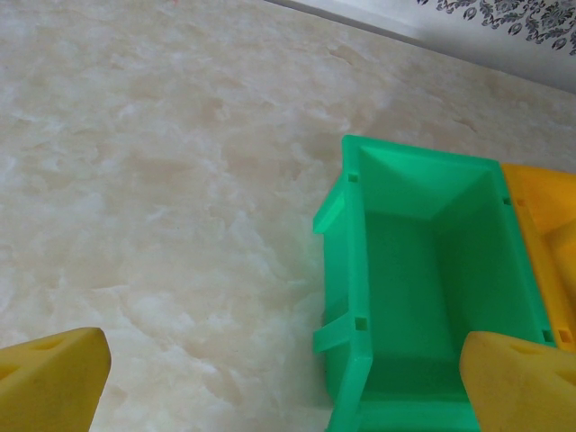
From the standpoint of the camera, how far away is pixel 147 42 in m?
0.35

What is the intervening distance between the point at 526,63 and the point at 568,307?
0.33m

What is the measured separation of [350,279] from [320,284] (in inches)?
3.20

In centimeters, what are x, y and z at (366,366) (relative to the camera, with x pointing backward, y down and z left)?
(-17.4, 7.3, -4.2)

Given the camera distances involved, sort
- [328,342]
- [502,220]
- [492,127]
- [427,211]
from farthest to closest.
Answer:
1. [492,127]
2. [427,211]
3. [502,220]
4. [328,342]

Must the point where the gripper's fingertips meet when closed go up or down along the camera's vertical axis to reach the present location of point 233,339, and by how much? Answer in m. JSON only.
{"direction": "down", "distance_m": 0.047}

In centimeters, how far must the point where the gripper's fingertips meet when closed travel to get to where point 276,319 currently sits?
16.2

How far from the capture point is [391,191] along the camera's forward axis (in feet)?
0.89

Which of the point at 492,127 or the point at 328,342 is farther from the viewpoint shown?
the point at 492,127

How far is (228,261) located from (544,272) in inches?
8.17

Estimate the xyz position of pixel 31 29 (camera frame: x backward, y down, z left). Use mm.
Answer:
(-328, -178, 234)

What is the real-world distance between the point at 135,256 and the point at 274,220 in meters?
0.11

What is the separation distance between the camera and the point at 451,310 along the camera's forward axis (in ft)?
0.89

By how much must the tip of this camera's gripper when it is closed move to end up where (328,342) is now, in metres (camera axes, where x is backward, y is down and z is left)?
(-0.118, 0.040, -0.027)

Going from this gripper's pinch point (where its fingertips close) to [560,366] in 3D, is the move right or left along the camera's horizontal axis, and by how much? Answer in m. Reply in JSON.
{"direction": "right", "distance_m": 0.056}

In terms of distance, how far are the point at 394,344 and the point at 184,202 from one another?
191 millimetres

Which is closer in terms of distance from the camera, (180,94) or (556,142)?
(180,94)

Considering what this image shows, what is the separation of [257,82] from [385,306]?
9.61 inches

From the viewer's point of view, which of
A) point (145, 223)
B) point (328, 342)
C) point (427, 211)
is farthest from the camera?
point (427, 211)

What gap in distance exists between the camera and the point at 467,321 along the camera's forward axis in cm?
25.3

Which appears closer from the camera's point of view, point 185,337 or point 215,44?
point 185,337

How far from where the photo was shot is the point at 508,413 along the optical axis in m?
0.08

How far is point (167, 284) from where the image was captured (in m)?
0.25

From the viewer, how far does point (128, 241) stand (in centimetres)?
25.5

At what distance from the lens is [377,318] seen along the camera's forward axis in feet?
0.87

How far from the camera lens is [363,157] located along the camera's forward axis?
0.789 feet

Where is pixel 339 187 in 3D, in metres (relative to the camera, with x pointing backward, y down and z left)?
(-0.231, -0.020, -0.037)
